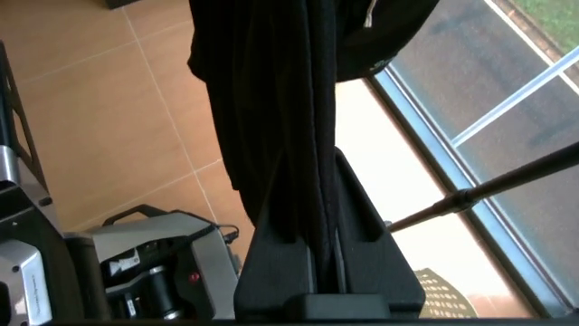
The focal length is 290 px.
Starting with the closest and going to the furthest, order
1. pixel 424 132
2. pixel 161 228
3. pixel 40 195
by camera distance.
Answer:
pixel 40 195 → pixel 161 228 → pixel 424 132

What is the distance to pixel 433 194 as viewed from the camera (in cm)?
125.9

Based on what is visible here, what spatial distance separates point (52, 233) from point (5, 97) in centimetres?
19.8

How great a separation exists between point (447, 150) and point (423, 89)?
1.013 ft

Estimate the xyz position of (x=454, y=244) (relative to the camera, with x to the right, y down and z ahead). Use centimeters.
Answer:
(68.2, 33.4, 120.0)

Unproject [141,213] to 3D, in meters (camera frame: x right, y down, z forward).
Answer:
(-0.533, 0.178, 1.048)

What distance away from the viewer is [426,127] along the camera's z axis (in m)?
1.342

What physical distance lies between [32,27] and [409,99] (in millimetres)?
1916

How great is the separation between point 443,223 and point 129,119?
1.459m

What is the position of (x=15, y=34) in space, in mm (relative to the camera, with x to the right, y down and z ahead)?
(-1378, -650, 1445)

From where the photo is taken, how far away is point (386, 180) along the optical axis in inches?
50.17

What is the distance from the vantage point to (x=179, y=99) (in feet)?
4.499

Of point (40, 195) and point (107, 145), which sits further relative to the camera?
point (107, 145)

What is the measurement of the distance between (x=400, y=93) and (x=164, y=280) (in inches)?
49.47

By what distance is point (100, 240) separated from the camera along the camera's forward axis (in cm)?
93.9

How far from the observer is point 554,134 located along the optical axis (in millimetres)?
961

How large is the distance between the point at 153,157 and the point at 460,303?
1.307 m

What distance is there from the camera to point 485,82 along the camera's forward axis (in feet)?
3.556

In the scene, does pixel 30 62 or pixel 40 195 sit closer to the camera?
pixel 40 195

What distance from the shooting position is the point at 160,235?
0.952 metres

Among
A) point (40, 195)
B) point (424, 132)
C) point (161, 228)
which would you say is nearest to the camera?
point (40, 195)

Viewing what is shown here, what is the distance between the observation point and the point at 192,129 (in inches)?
52.27
